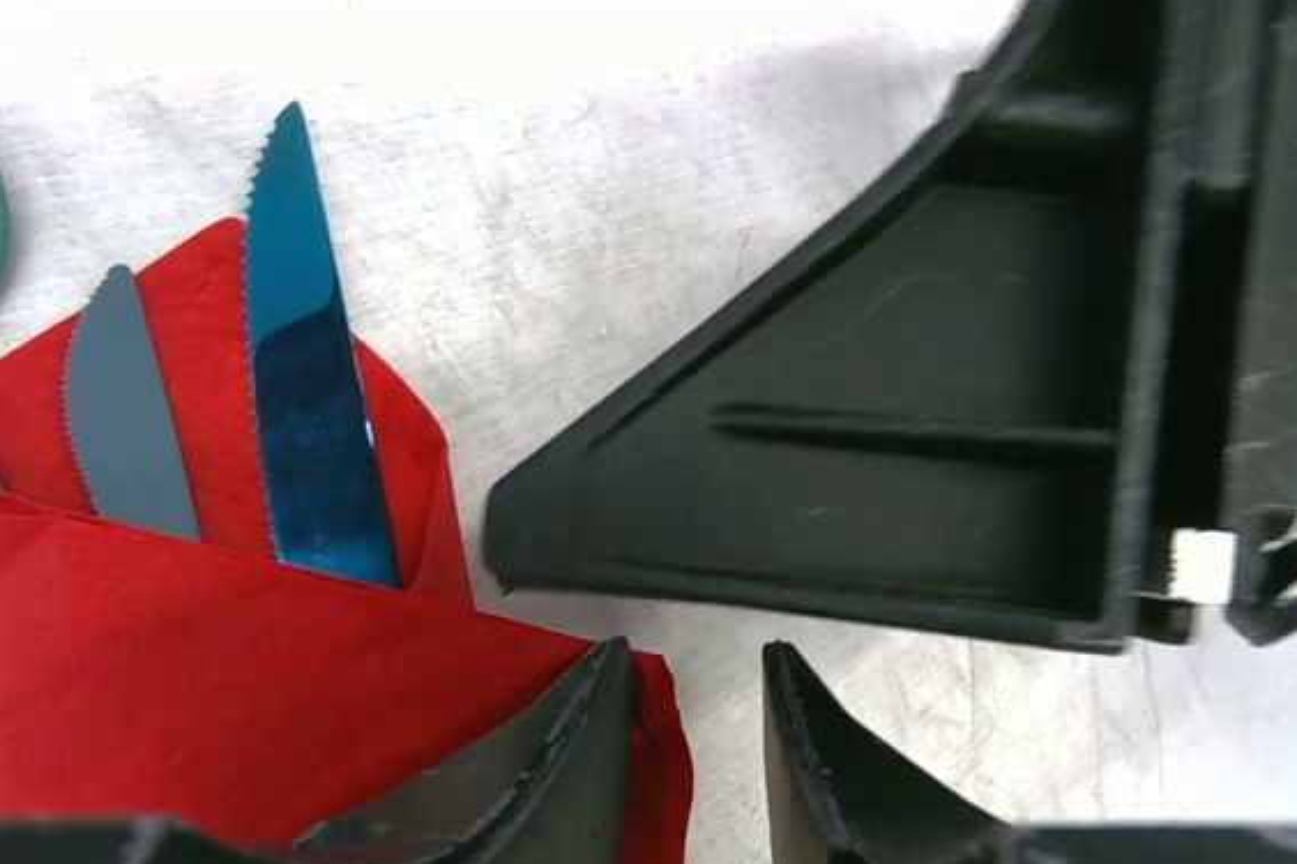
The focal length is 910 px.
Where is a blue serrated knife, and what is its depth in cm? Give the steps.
Location: (323, 475)
Edge pixels: (267, 143), (339, 575)
Span in pixels = √((339 - 267)² + (575 - 143)²) = 438 px
Actual span ≈ 7.9 cm
Distance from the camera = focal length × actual span / span in pixels = 910 × 7.9 / 438 = 16.4 cm
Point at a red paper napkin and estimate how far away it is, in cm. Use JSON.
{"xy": [231, 692], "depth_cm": 14.4}
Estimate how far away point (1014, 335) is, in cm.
11.6
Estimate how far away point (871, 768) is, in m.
0.091
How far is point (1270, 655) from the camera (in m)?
0.337
